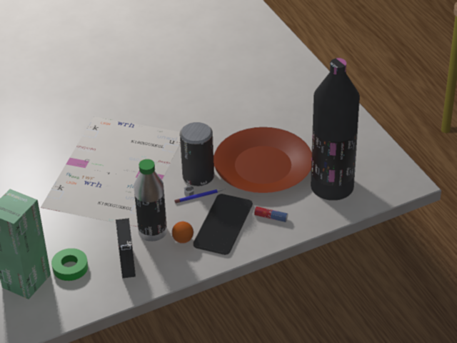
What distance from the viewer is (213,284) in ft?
7.510

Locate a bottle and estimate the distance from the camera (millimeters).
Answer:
(334, 134), 2307 millimeters

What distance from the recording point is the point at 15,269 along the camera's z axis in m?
2.201

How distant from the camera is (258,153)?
2527 mm

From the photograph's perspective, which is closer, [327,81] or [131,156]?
[327,81]

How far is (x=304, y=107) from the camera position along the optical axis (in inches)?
104.09

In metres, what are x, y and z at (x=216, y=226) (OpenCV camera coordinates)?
(-0.024, 0.107, 2.365)

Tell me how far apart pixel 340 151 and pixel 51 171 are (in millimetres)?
609

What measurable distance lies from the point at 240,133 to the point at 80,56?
0.481 meters

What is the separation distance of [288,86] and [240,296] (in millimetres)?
785

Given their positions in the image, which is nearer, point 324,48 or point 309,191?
point 309,191

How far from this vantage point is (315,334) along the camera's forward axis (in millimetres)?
3168

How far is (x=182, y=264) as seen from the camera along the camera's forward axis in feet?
7.549

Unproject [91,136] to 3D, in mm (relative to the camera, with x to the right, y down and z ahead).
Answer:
(-294, -76, 2588)

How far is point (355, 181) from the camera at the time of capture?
246.4 cm

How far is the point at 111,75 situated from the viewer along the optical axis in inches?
108.07

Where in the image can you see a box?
[125,248]

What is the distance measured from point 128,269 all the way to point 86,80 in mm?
625

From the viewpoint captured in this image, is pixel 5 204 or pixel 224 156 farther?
pixel 224 156
